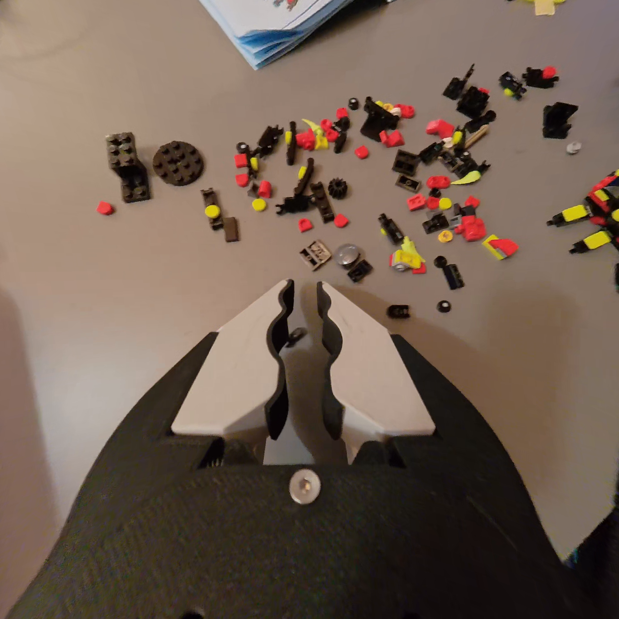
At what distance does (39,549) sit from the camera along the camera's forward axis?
5.20 inches

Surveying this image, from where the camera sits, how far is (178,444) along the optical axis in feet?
0.199

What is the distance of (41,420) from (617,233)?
0.370 meters

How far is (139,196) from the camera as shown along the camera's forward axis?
16.8 centimetres

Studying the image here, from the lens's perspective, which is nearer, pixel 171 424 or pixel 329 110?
pixel 171 424

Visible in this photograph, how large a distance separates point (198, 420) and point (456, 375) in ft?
0.492

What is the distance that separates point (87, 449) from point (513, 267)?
280 mm

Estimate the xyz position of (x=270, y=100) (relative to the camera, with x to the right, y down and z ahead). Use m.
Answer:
(-0.028, -0.154, 0.191)

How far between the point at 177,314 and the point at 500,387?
0.201 meters

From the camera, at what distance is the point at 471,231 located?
0.552ft

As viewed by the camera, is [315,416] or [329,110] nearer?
[315,416]

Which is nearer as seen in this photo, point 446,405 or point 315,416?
point 446,405

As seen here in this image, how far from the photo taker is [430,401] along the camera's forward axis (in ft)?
0.234

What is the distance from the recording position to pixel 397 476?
0.052 metres

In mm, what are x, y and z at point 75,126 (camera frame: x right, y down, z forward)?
(-161, -126, 179)

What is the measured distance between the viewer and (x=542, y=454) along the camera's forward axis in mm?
151

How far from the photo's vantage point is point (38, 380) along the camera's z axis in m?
0.147
